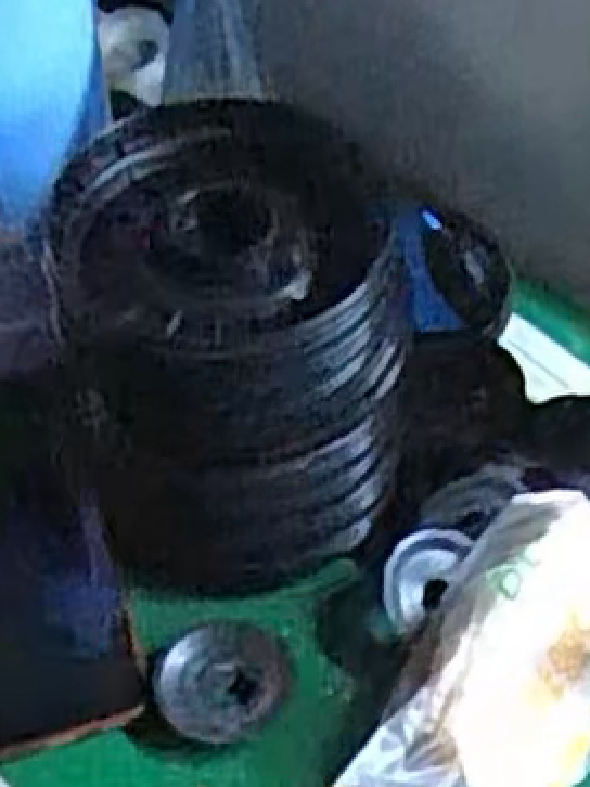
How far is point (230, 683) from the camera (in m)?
0.628
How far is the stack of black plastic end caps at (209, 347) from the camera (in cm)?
64.6
